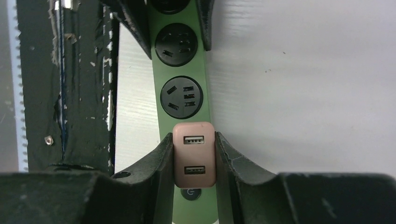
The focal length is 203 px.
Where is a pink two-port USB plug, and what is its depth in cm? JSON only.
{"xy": [194, 154], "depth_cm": 12.4}
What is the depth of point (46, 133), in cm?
24.5
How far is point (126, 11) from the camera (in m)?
0.139
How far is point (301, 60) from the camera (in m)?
0.196
